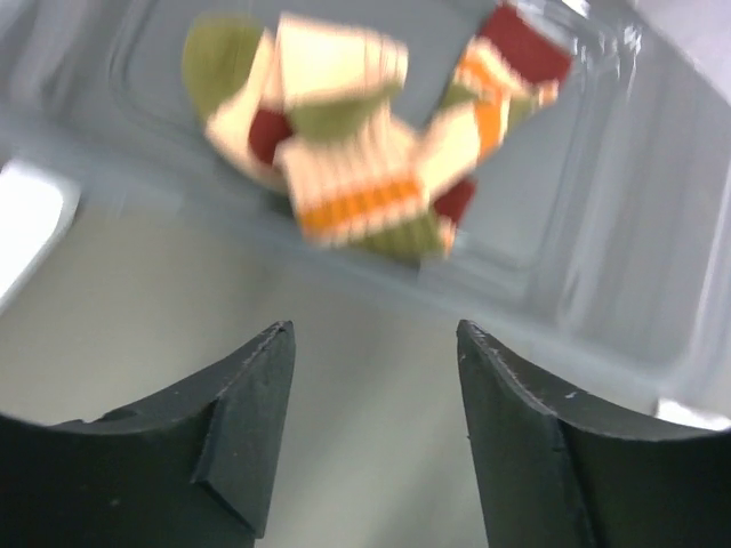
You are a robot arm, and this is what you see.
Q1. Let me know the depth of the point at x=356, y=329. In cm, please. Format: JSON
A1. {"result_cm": 27.3}

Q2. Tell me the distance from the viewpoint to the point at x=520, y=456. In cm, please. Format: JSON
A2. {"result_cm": 8.5}

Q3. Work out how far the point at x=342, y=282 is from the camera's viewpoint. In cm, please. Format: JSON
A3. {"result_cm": 27.3}

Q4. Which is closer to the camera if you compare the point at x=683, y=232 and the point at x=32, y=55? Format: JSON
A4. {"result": "point at x=32, y=55"}

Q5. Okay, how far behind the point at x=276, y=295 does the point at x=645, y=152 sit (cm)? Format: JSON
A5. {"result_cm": 9.3}

